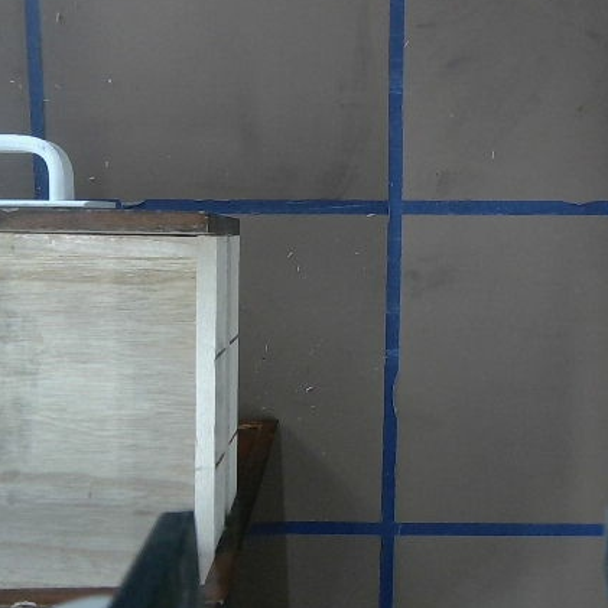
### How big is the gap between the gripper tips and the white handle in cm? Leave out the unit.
24.3

